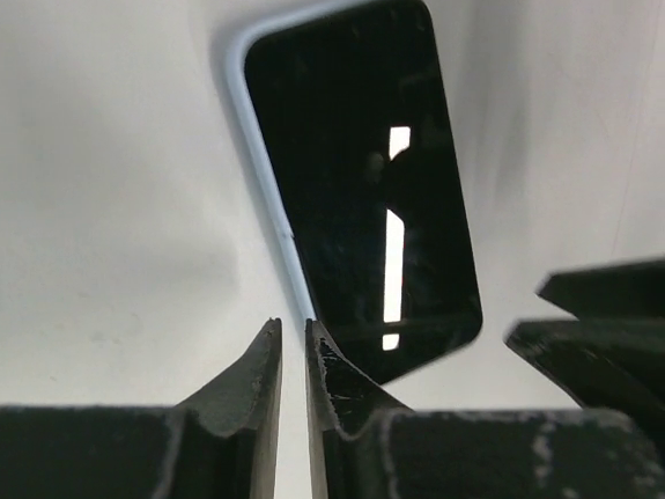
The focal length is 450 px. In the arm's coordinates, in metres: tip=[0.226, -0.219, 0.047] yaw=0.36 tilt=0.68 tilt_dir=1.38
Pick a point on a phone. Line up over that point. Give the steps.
Phone: pixel (337, 86)
Where the gripper would land: (255, 290)
Offset right in the image ≈ 0.033 m
Offset up in the image ≈ 0.076 m
Image right, in the arm's axes = (cos(yaw), sin(yaw)) = (cos(0.36), sin(0.36)) = (0.936, 0.352)
Image up, in the arm's axes = (-sin(yaw), cos(yaw)) = (-0.352, 0.936)
Move = offset right * image right + offset up * image up = 0.033 * (0.936, 0.352) + 0.076 * (-0.352, 0.936) = (0.004, 0.083) m
Target = tip + move = (0.226, -0.219) + (0.004, 0.083) = (0.230, -0.136) m
Length of the move = sqrt(0.004^2 + 0.083^2) = 0.083 m
Lined up to begin with (within 0.02 m)? 0.083 >= 0.02, so no
